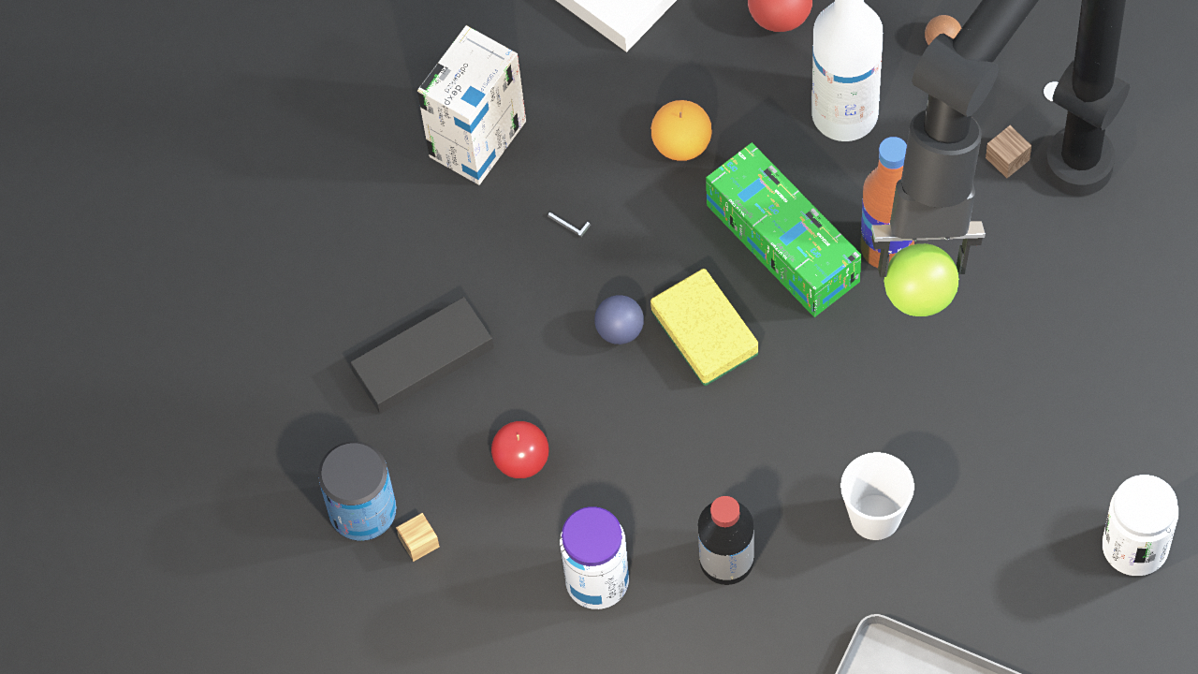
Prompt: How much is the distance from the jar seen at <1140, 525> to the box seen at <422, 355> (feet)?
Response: 2.7 feet

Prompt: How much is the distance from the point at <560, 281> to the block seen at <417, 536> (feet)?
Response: 1.2 feet

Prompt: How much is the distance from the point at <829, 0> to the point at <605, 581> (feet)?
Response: 2.6 feet

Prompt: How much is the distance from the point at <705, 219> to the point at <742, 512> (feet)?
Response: 1.4 feet

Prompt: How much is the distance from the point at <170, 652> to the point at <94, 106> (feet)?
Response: 2.2 feet

